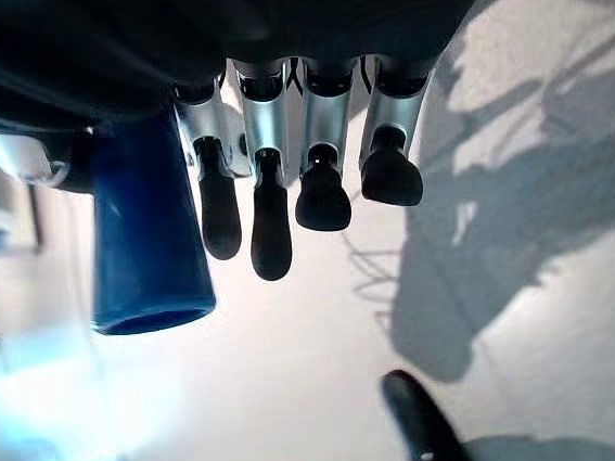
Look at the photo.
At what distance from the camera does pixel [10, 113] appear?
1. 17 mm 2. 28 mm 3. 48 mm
3.
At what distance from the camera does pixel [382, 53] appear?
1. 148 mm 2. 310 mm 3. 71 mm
3.
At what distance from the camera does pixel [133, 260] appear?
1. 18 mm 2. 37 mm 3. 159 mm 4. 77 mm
4.
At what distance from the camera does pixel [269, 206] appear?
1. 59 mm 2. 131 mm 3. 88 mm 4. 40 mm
2.
